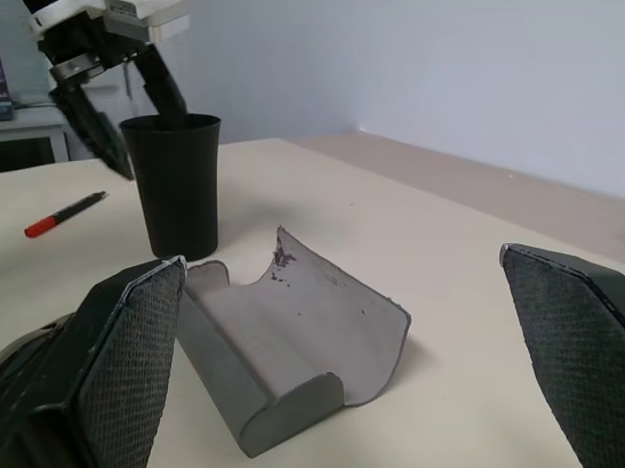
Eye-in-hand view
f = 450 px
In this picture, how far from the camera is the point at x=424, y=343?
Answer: 28.9 cm
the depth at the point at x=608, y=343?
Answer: 6.7 cm
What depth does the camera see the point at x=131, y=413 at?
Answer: 6.9 cm
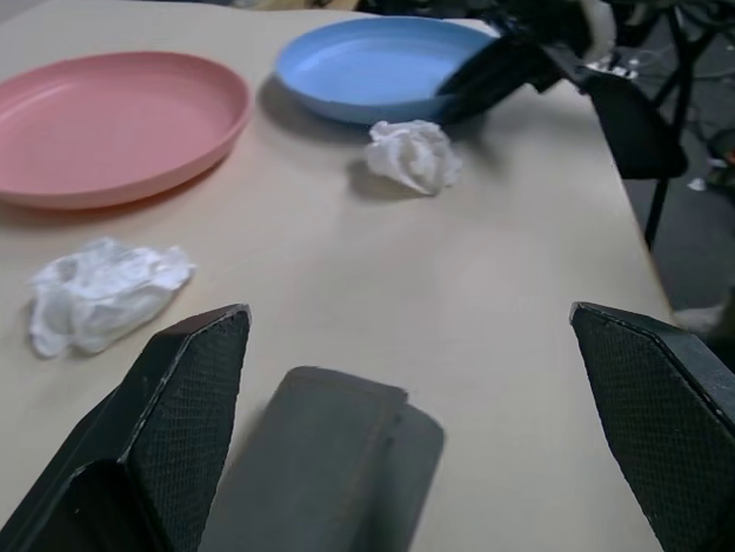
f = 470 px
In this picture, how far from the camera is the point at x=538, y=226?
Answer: 27.8 cm
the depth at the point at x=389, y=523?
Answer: 14.0 cm
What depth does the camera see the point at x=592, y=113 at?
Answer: 37.8 cm
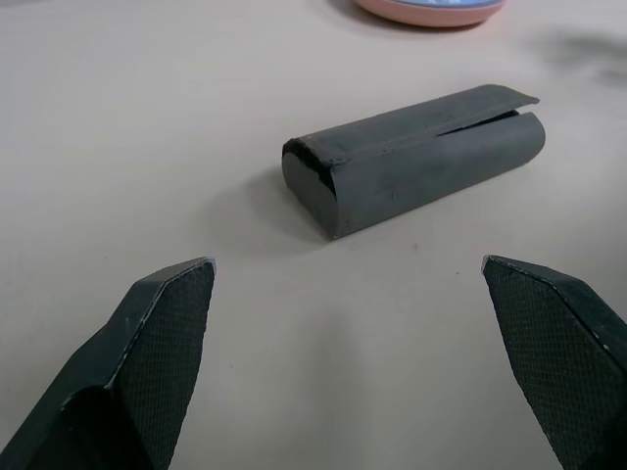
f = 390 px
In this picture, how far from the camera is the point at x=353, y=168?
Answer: 18.0 cm
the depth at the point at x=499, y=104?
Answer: 23.0 cm
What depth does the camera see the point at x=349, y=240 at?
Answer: 20.6 cm
